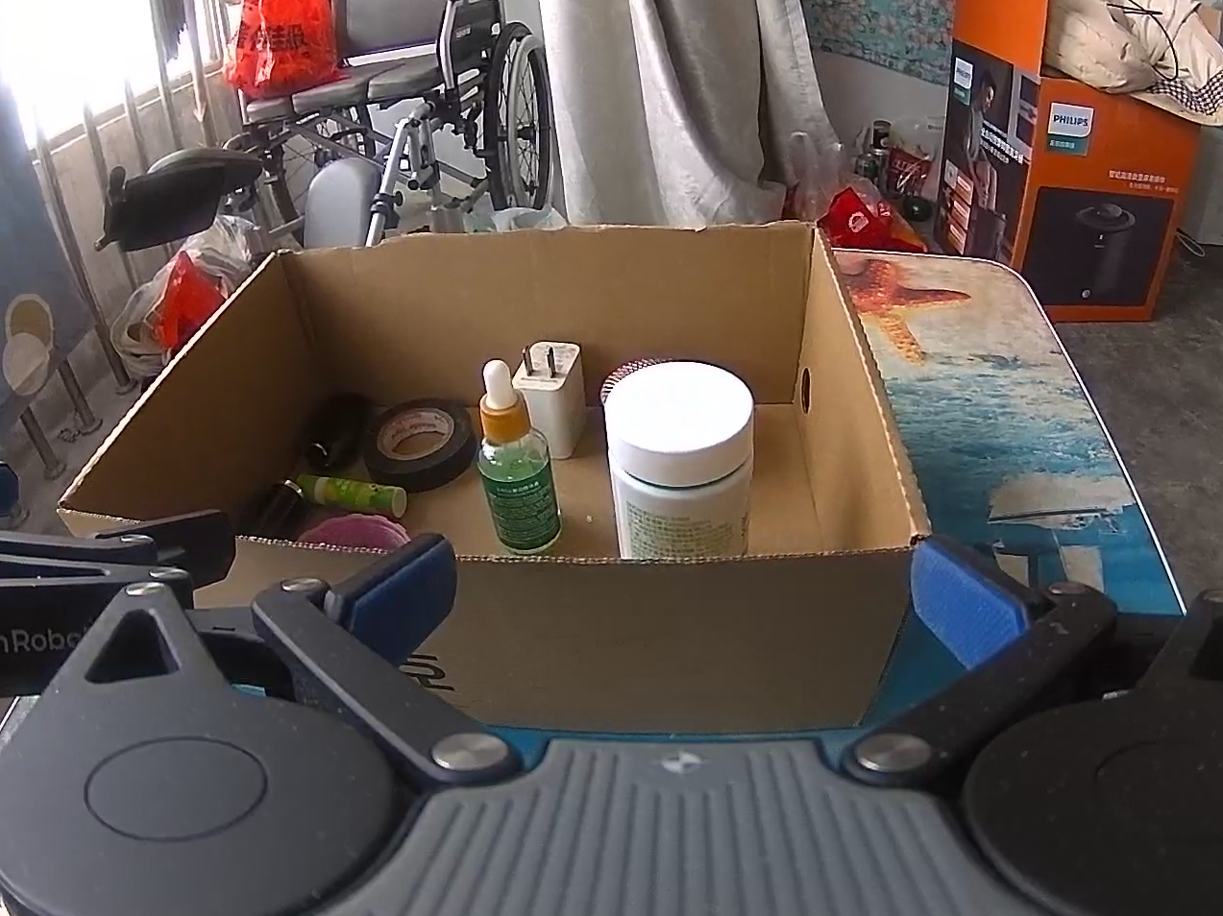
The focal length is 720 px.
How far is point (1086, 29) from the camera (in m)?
1.067
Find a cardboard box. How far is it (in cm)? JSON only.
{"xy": [1064, 183], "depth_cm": 123.6}
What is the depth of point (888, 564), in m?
0.192
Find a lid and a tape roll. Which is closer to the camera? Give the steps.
Lid: pixel (679, 421), depth ≈ 24.2 cm
Tape roll: pixel (423, 443), depth ≈ 39.5 cm
Compare the depths: 24.2 < 39.5
Closer: lid
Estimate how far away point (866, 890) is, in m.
0.041
